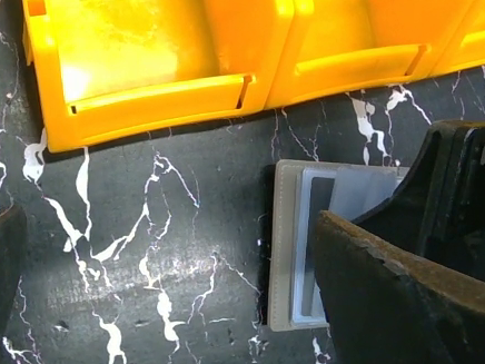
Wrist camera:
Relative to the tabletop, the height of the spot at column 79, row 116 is 4.4 cm.
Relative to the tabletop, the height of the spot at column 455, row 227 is 11.3 cm.
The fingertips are 12.8 cm off the tabletop.
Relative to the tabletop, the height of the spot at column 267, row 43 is 6.4 cm.
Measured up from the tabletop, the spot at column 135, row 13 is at 0.0 cm.
